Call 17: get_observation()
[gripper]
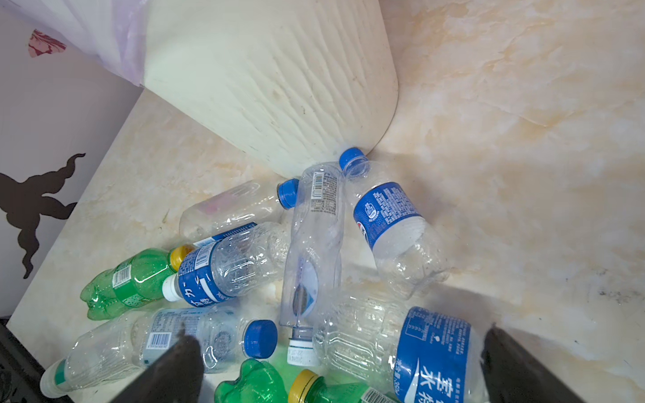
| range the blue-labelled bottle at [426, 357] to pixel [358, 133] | 20.8 centimetres |
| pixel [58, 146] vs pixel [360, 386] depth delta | 41.5 centimetres |
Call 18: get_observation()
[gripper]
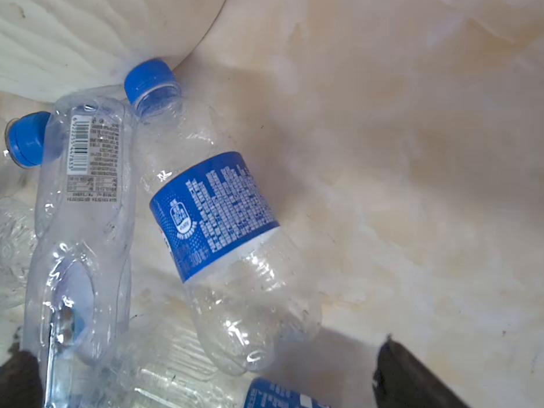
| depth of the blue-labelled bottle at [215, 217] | 17.8 centimetres |
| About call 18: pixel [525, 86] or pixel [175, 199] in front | Pixel [175, 199] |
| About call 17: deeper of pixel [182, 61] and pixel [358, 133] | Pixel [358, 133] |
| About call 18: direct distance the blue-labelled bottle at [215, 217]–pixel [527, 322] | 15.8 centimetres |
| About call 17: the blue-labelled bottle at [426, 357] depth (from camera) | 21.1 centimetres |
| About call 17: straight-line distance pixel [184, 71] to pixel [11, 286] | 71.4 centimetres |
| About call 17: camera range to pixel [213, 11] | 17.4 centimetres |
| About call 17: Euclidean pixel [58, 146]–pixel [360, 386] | 75.3 centimetres |
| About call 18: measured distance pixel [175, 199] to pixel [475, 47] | 17.6 centimetres |
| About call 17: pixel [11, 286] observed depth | 64.7 centimetres |
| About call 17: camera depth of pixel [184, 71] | 21.0 centimetres |
